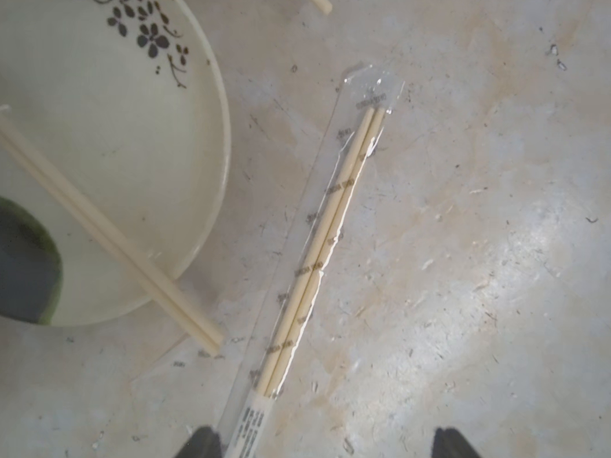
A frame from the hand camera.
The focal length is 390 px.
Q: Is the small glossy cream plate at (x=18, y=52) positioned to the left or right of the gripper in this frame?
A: Left
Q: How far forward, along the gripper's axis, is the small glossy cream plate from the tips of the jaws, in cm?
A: 10.8 centimeters
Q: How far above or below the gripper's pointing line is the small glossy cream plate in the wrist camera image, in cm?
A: 7.4 centimeters up
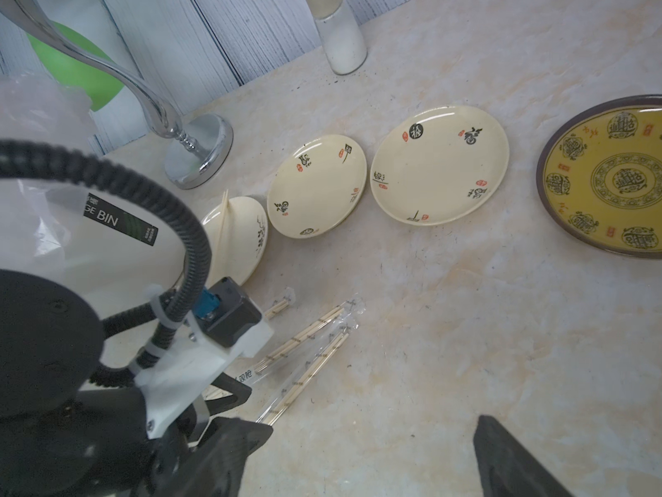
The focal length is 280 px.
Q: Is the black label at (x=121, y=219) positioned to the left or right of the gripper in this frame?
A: Left
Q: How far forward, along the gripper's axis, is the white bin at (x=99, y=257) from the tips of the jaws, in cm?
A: 23.5 centimeters
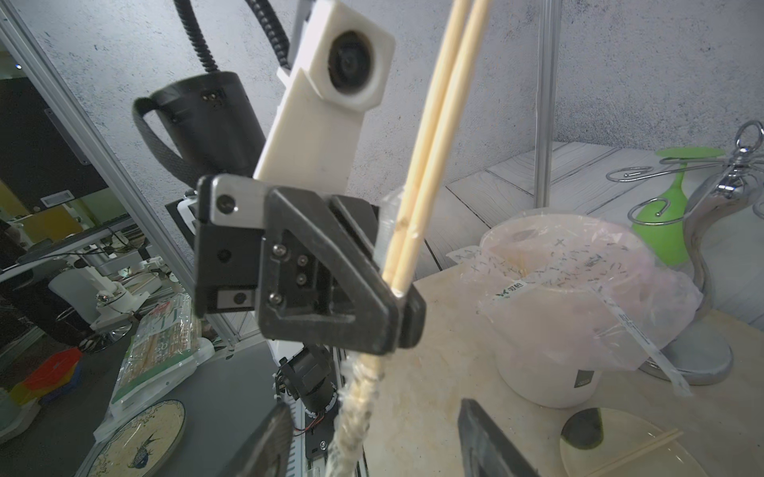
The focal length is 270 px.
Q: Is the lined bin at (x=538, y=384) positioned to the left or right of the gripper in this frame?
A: Right
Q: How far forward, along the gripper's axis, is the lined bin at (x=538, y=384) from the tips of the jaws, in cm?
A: 22.4 centimeters
